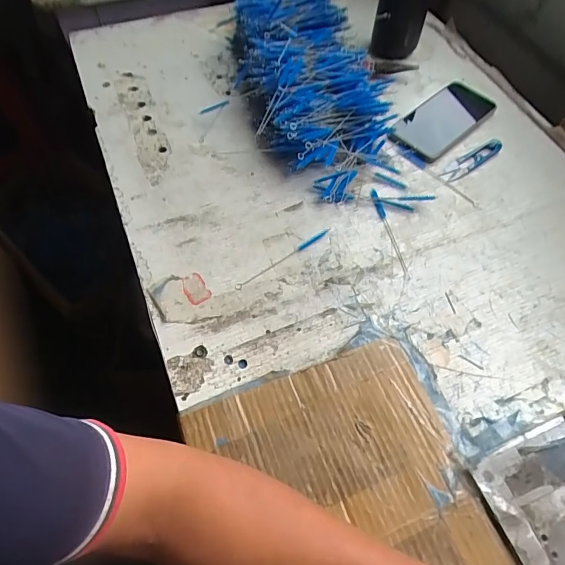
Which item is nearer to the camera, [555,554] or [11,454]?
[11,454]

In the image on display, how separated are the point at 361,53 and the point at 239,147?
0.742 feet

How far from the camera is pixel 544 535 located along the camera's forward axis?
33.7 centimetres

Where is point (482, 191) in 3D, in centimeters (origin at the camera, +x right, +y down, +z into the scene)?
(25.4, -11.6, 53.9)

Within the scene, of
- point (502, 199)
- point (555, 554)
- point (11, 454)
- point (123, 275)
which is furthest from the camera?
point (123, 275)

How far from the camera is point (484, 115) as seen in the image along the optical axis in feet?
2.01

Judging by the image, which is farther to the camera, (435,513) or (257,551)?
(435,513)

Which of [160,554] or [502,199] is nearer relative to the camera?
[160,554]

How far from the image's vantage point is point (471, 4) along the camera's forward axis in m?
0.71

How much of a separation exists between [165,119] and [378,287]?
0.38 meters

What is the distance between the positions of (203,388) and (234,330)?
6.5cm

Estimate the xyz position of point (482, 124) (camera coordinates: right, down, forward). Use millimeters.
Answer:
(285, -226, 606)

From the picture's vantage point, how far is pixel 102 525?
25.1 centimetres

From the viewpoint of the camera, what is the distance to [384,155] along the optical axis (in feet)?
1.80

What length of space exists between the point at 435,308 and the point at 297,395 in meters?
0.18

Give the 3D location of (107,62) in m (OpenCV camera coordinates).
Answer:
(-0.268, -0.337, 0.650)

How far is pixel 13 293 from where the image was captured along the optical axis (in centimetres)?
90.0

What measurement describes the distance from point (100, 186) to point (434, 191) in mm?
975

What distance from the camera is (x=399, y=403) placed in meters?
0.39

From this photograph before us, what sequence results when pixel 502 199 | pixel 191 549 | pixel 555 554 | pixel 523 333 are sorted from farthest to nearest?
pixel 502 199 → pixel 523 333 → pixel 555 554 → pixel 191 549

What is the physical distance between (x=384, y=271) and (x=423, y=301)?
0.172ft

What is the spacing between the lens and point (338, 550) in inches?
11.05

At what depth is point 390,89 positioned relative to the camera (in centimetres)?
54.6
